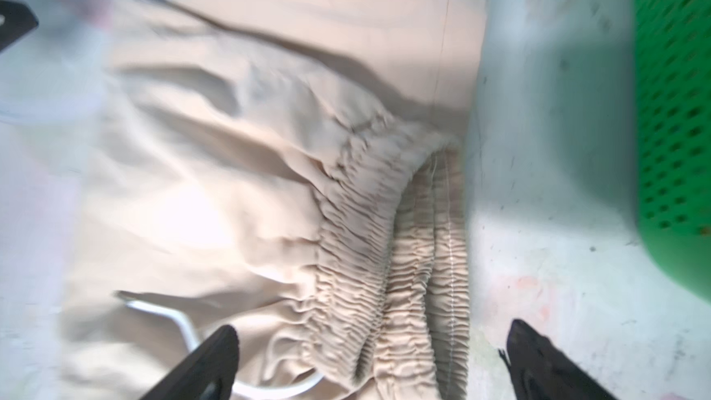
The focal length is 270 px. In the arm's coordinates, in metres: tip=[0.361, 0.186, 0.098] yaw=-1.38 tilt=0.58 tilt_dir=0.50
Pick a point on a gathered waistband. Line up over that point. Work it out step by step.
Gathered waistband: at (372, 242)
Where the gripper would land: (379, 298)
Offset right in the image ≈ -0.003 m
Offset up in the image ≈ 0.024 m
Image right, in the arm's axes = (cos(yaw), sin(yaw)) = (cos(-1.38), sin(-1.38)) = (0.190, -0.982)
Image up, in the arm's axes = (-sin(yaw), cos(yaw)) = (0.982, 0.190)
Move = offset right × image right + offset up × image up = -0.003 × (0.190, -0.982) + 0.024 × (0.982, 0.190) = (0.023, 0.008) m
Goal = tip + move = (0.361, 0.186) + (0.023, 0.008) = (0.384, 0.194) m
Length of the move = √(0.023² + 0.008²) = 0.024 m
Lined up already (within 0.02 m)? 0.024 ≥ 0.02, so no
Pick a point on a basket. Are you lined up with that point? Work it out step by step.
Basket: at (690, 93)
Where the gripper would land: (379, 298)
Offset right in the image ≈ 0.138 m
Offset up in the image ≈ 0.086 m
Image right, in the arm's axes = (cos(yaw), sin(yaw)) = (cos(-1.38), sin(-1.38)) = (0.190, -0.982)
Image up, in the arm's axes = (-sin(yaw), cos(yaw)) = (0.982, 0.190)
Move = offset right × image right + offset up × image up = 0.138 × (0.190, -0.982) + 0.086 × (0.982, 0.190) = (0.111, -0.119) m
Goal = tip + move = (0.361, 0.186) + (0.111, -0.119) = (0.472, 0.067) m
Length of the move = √(0.111² + (-0.119)²) = 0.163 m
Lined up (within 0.02 m)? 0.163 ≥ 0.02, so no
